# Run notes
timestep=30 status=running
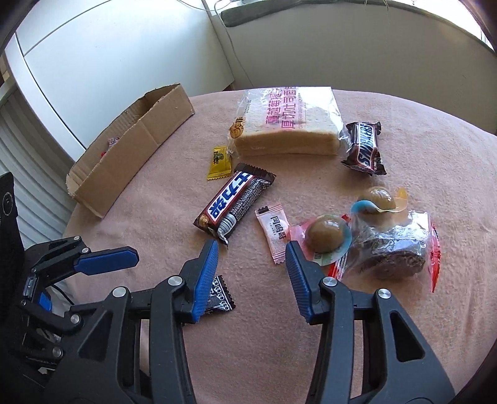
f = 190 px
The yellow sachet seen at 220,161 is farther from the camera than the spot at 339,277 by 10 centimeters.
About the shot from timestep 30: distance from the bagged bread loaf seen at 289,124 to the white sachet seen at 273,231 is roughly 10 centimeters
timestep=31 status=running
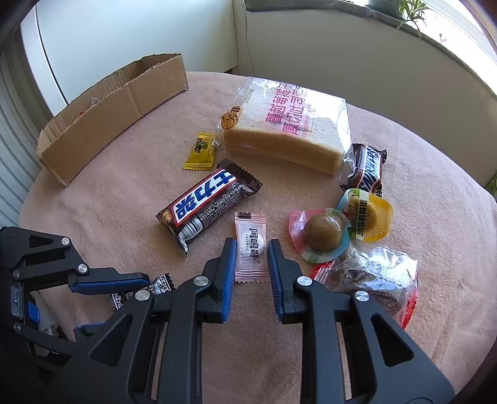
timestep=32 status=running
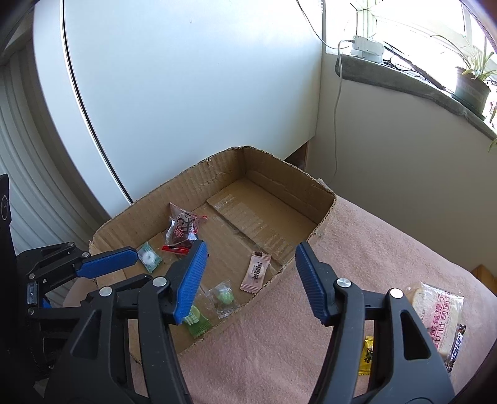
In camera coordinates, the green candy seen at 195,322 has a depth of 16 centimeters.
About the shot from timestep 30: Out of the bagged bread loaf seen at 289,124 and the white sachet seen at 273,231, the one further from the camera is the bagged bread loaf.
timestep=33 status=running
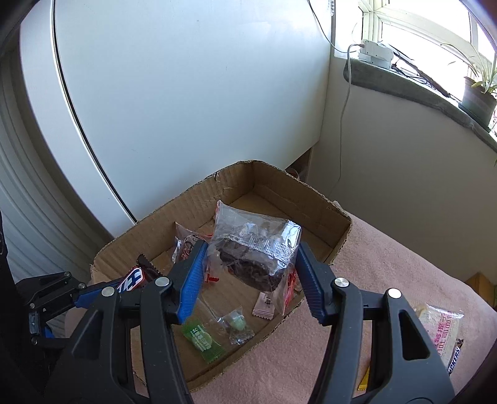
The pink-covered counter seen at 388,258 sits 20 centimeters from the camera.
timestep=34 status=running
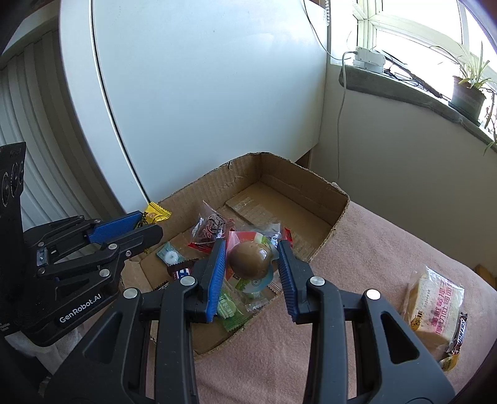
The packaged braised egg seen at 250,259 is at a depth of 11 centimeters.
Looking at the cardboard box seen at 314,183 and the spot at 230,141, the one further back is the spot at 230,141.
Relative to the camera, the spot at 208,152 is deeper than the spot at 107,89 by 17 centimeters.
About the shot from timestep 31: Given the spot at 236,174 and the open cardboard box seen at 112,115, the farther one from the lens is the open cardboard box seen at 112,115.
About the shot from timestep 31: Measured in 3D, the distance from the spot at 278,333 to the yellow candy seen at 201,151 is 16 centimeters.
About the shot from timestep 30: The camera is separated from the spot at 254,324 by 11 centimeters.
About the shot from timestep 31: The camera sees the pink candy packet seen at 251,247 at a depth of 12 centimeters.
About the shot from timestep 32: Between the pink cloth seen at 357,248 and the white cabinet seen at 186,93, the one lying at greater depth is the white cabinet.
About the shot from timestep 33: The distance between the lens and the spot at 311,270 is 8 centimeters.
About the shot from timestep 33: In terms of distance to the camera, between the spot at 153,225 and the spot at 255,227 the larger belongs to the spot at 153,225.
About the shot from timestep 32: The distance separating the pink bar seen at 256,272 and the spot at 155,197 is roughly 15 centimeters.
